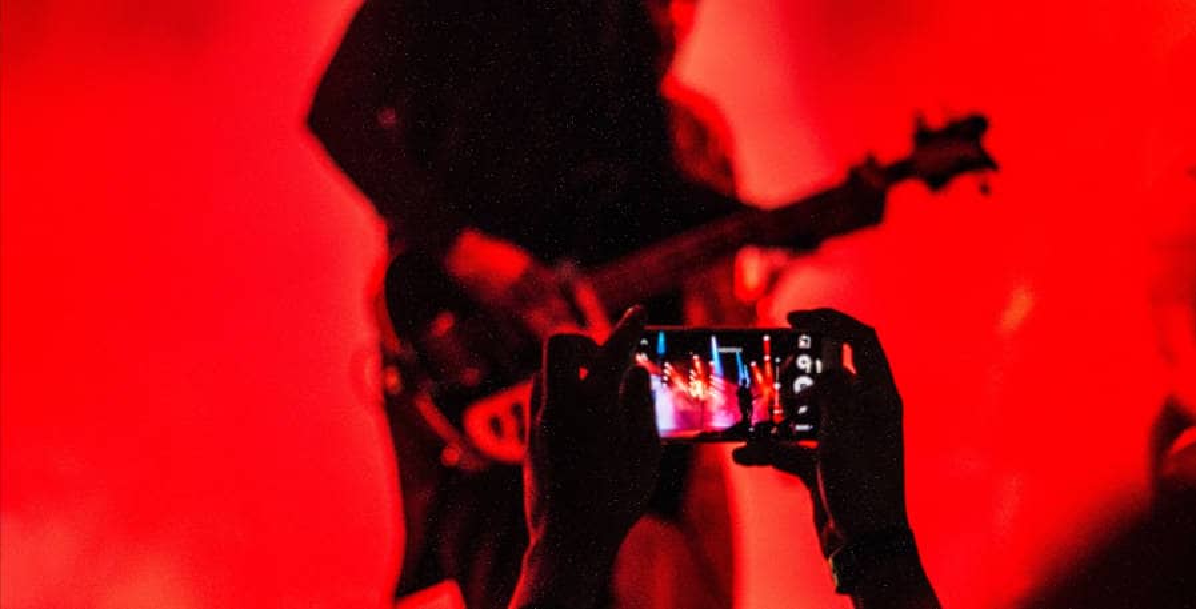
Looking at the picture, what's the actual width of the guitar headstock? -> Approx. 0.3 ft
I'm wondering whether the guitar neck is less wide than 0.3 ft. -> Yes
Estimate the distance that separates the guitar at (504, 355) and the guitar neck at (743, 232). -> Approx. 1.4 ft
